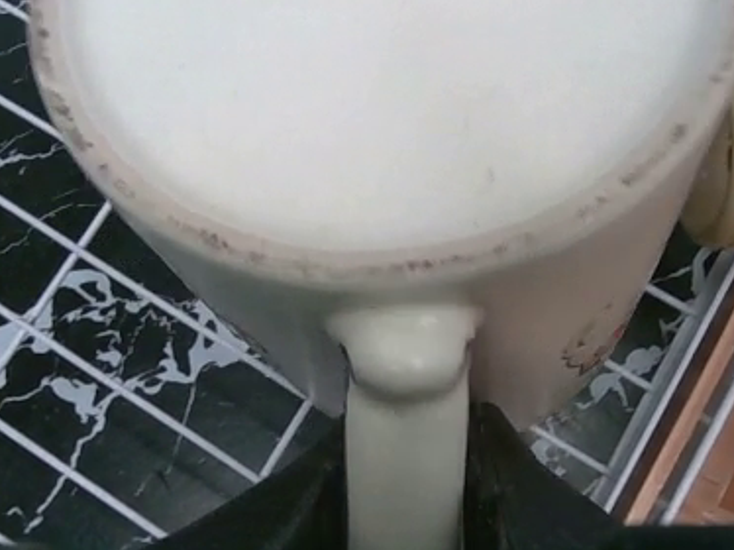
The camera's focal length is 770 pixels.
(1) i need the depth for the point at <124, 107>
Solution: It's about 10.7 cm away.
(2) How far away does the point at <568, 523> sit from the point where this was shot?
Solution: That's 8.1 cm.
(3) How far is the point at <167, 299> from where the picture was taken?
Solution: About 28.1 cm.
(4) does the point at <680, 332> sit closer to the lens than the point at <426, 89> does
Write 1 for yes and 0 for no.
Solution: 0
